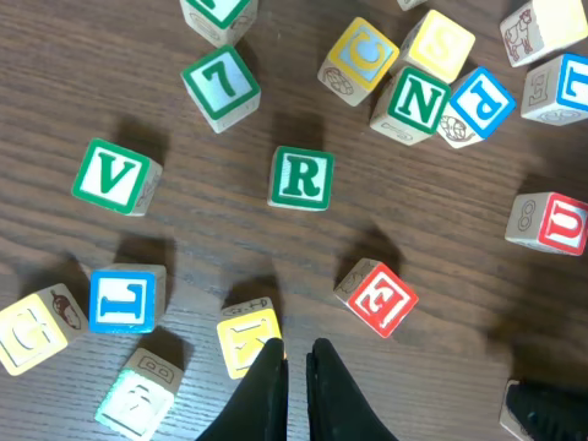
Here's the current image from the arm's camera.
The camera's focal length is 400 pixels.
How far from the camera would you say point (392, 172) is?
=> About 24.1 centimeters
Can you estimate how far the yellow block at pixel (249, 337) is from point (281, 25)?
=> About 17.7 centimeters
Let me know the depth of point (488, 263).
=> About 25.0 centimeters
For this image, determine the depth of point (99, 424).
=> About 22.0 centimeters
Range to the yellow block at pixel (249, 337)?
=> About 20.1 centimeters
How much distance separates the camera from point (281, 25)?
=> About 23.3 centimeters
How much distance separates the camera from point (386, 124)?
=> About 22.4 centimeters
